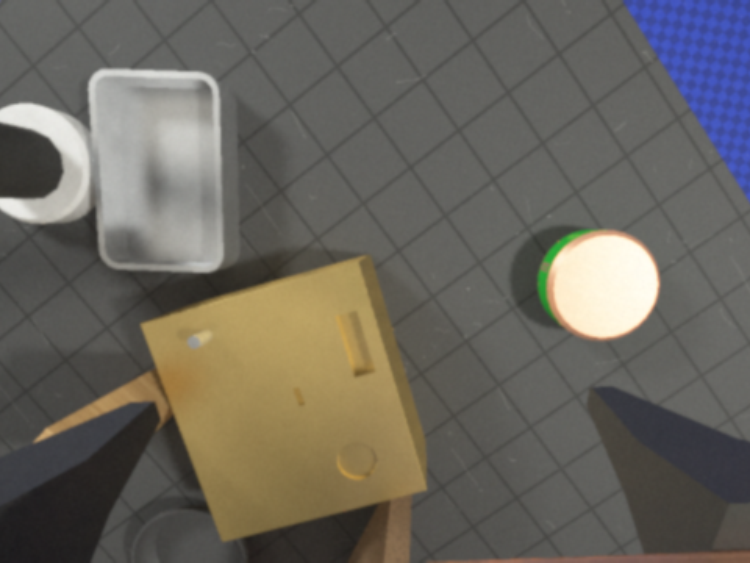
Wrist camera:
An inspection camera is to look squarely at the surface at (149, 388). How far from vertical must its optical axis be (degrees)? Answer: 90
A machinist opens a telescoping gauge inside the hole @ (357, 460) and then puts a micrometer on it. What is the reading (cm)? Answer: 2.9
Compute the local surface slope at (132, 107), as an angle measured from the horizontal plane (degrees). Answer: 0
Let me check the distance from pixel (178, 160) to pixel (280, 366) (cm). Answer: 18.8
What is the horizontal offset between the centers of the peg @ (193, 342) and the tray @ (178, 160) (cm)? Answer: 12.3
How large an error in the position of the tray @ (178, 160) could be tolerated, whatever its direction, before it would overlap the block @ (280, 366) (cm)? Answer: 2.2
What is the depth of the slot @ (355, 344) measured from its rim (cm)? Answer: 1.0
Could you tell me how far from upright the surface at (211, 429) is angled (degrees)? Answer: 90
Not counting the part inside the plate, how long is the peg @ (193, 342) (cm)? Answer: 1.7
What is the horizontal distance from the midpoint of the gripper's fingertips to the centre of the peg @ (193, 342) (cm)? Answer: 14.1
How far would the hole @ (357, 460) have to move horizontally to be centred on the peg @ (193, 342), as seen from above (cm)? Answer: 13.7
